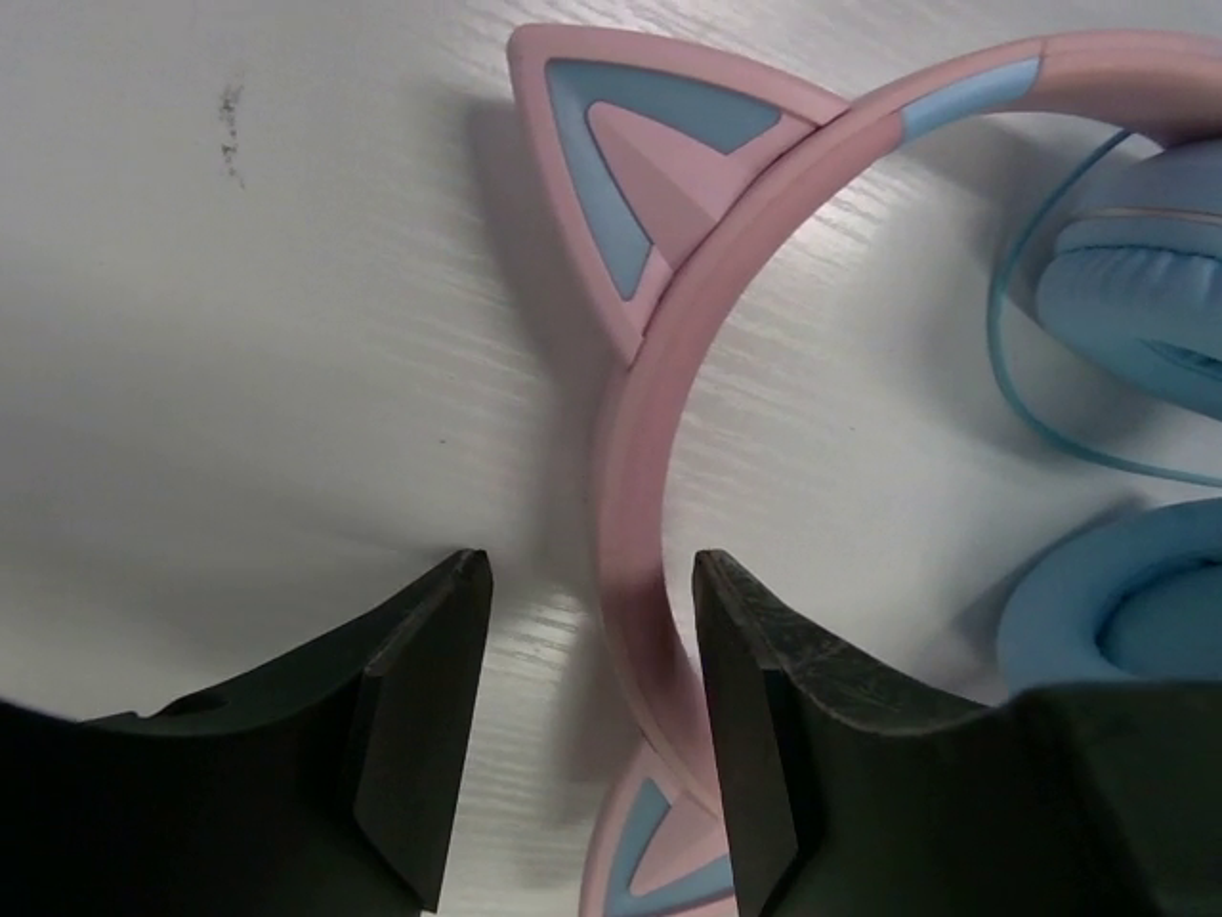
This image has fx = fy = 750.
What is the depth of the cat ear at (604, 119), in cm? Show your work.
Real size ≈ 3.9 cm
Opposite edges: (510, 40), (720, 218)
Size in the image = √((720 − 510)² + (218 − 40)²) = 275 px
Depth = focal length × real size / size in the image = 750 × 3.9 / 275 = 10.6 cm
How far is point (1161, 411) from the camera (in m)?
0.189
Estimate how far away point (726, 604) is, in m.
0.107
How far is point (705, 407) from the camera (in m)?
0.155
